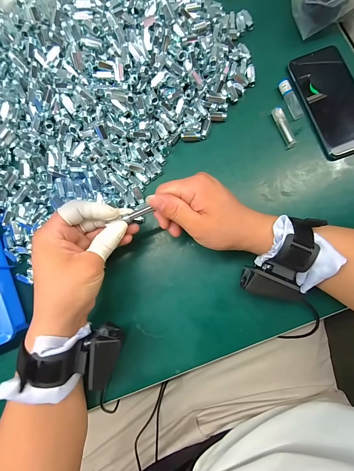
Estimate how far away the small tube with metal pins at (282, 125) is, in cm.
32.3
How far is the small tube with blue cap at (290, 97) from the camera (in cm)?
32.6
